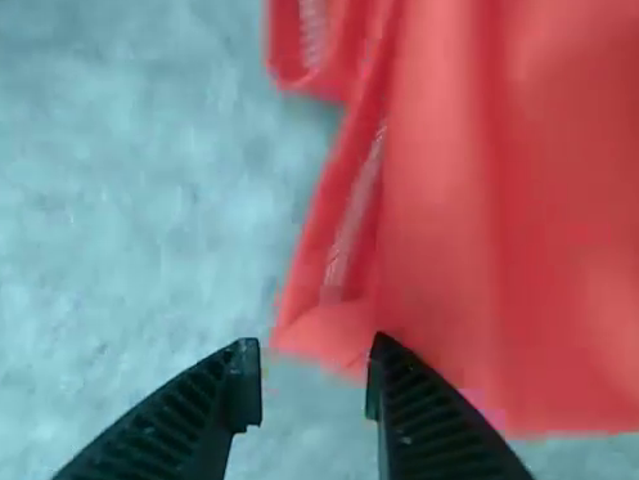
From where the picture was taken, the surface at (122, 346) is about 0.17 m away.
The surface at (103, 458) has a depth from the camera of 0.09 m.
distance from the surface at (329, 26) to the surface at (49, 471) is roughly 0.16 m
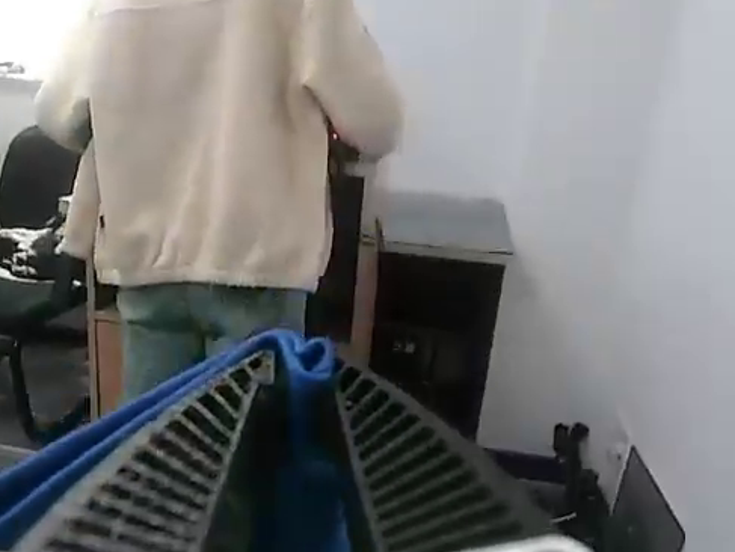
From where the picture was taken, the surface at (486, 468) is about 0.10 m away.
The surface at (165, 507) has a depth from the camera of 0.09 m.
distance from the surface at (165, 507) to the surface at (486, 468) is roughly 0.04 m
